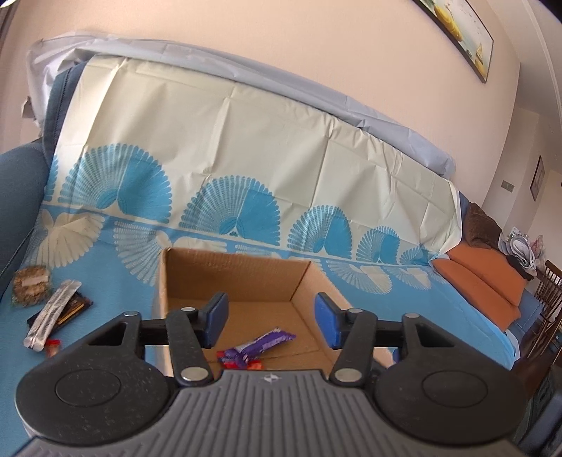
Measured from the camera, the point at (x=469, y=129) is 1158 millimetres away.
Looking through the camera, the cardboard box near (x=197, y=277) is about 416 millimetres away.
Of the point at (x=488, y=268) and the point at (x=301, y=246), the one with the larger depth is the point at (x=488, y=268).
